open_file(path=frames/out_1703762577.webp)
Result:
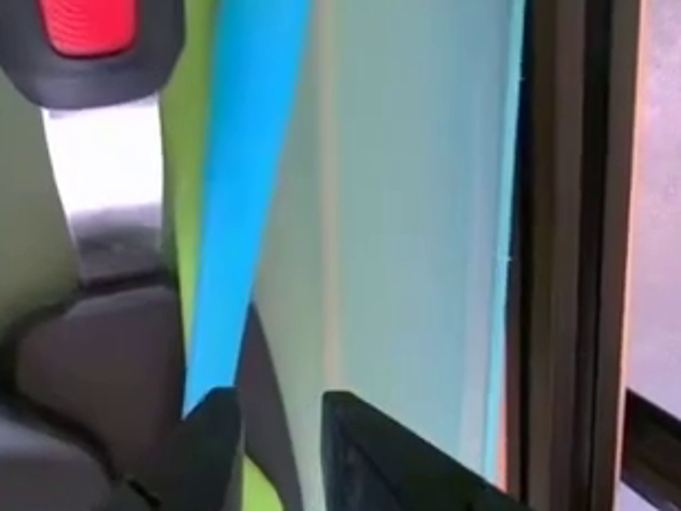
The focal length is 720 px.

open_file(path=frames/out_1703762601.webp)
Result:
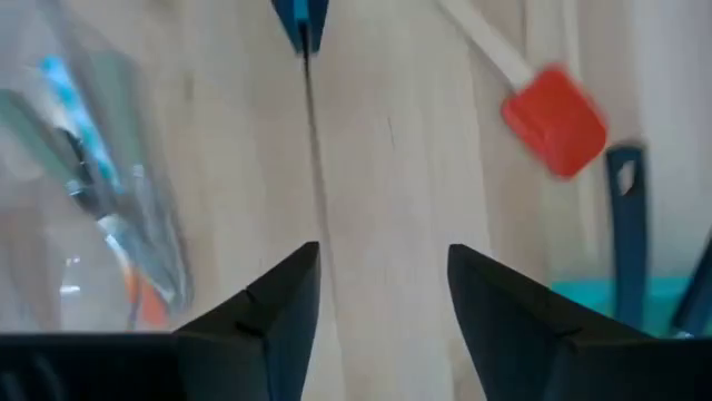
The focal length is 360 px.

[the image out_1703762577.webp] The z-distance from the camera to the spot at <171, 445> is 8.1 cm.
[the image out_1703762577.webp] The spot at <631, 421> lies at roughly 24.7 cm from the camera.
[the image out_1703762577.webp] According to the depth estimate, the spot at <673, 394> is 136.9 cm from the camera.
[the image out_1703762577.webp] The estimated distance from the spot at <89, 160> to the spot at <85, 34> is 2.5 cm.
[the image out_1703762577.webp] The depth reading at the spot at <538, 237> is 17.8 cm.
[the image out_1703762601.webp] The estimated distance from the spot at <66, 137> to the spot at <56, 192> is 4.7 cm.
